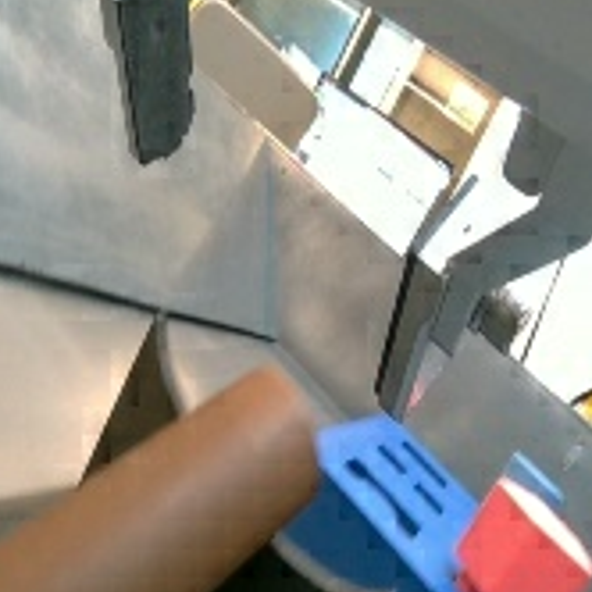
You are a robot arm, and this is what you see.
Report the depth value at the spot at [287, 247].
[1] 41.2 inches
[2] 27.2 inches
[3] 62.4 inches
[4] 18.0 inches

2

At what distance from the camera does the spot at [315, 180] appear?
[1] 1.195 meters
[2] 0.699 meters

2

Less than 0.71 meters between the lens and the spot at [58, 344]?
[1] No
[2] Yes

2

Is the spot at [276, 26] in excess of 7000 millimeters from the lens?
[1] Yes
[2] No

2

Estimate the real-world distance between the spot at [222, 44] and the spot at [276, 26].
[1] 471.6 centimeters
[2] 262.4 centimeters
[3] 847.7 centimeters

2

